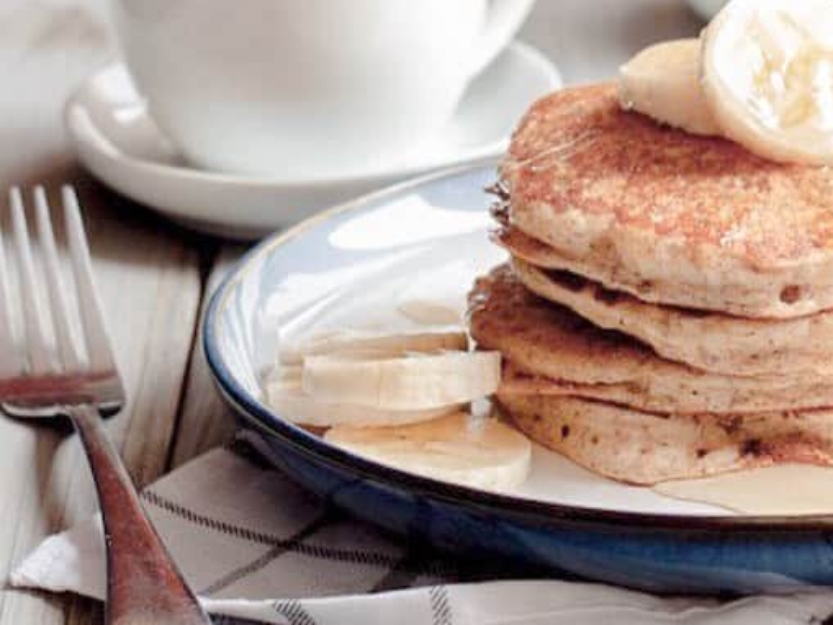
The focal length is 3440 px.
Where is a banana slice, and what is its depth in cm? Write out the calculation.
Position in the image: (445, 450)
Endpoints: (324, 436), (531, 458)
Apparent span = sqrt((531 - 324)^2 + (458 - 436)^2) = 208 px
Physical span: about 3.8 cm
Depth = focal length * physical span / apparent span = 3440 * 3.8 / 208 = 62.8 cm
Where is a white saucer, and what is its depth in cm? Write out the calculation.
Position in the image: (265, 200)
Endpoints: (94, 170), (560, 82)
Apparent span = sqrt((560 - 94)^2 + (170 - 82)^2) = 474 px
Physical span: about 11.3 cm
Depth = focal length * physical span / apparent span = 3440 * 11.3 / 474 = 82.0 cm
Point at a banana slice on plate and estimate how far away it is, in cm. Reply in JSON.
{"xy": [801, 77], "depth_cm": 65.5}
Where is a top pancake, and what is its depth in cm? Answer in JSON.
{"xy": [747, 210], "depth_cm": 63.3}
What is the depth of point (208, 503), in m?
0.650
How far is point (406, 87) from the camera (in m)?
0.805
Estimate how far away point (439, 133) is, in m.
0.840
